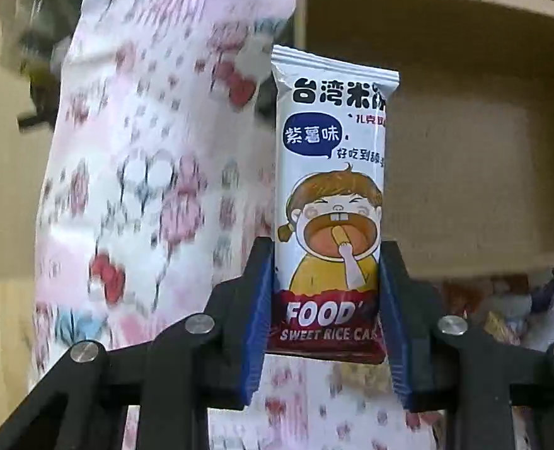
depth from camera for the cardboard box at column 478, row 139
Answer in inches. around 11.7 in
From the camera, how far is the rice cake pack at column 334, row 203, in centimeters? around 11.0 cm
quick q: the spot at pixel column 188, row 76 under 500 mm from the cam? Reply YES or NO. YES
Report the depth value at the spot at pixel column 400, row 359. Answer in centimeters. around 7.7 cm
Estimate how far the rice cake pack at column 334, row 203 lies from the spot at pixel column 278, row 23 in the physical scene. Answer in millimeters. around 341 mm
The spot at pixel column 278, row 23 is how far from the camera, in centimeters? around 37.9 cm
